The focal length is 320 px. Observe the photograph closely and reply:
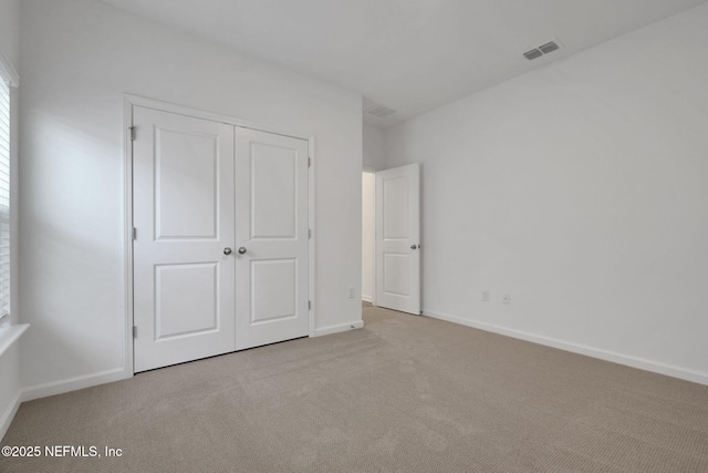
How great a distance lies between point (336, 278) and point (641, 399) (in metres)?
2.64

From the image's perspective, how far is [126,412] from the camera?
6.33 ft

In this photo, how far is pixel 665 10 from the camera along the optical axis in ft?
8.05

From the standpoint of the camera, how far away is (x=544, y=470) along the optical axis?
1.45 m

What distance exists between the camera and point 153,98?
8.34ft

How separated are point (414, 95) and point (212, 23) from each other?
7.52ft

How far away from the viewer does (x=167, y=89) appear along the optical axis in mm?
2611

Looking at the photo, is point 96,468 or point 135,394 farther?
point 135,394

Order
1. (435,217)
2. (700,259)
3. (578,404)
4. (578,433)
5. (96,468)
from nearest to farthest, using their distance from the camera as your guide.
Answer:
(96,468), (578,433), (578,404), (700,259), (435,217)

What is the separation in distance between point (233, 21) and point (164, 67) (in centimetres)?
67

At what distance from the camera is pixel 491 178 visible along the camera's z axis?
3.73 meters

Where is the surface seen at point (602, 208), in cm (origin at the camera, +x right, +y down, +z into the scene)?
(221, -25, 288)

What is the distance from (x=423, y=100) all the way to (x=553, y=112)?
4.88ft

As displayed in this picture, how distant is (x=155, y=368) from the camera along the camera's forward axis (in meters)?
2.54

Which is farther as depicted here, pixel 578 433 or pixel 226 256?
pixel 226 256

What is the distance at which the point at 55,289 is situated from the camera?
2.17 m

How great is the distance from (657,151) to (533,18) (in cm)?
145

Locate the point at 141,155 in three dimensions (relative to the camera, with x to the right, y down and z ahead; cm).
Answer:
(-163, -62, 248)

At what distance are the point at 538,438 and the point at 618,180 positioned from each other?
2312 mm

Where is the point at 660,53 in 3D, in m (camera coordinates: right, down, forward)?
(2.44, -1.45, 2.57)

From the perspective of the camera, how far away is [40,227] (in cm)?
213

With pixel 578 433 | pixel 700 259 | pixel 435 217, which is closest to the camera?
pixel 578 433

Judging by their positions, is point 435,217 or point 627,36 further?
point 435,217
